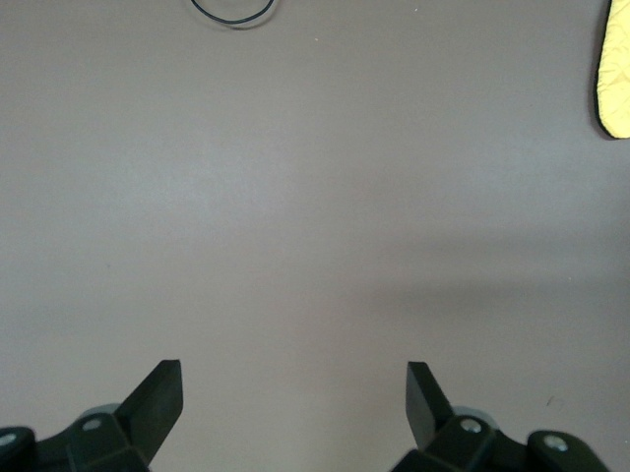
Query: depth of point x=406, y=30
Result: Point x=406, y=30 sits about 570 mm away.
Query: I'd like to know how much farther point x=569, y=315 is than point x=432, y=384 from where the camera is.
Result: Roughly 466 mm.
Query: What's the z-distance of point x=391, y=407 from the camera?
Result: Somewhere near 617 mm.
Query: what depth is point x=1, y=146 at
Result: It's about 604 mm away.
Query: Depth to point x=482, y=390, please.
Result: Maybe 610 mm.
Query: distance from camera to point x=568, y=69?
Result: About 566 mm from the camera.
Query: Estimate the true distance between point x=1, y=146 and point x=569, y=315.
Result: The distance is about 941 mm.
Query: distance from point x=568, y=69 to point x=482, y=390?
Result: Roughly 513 mm.
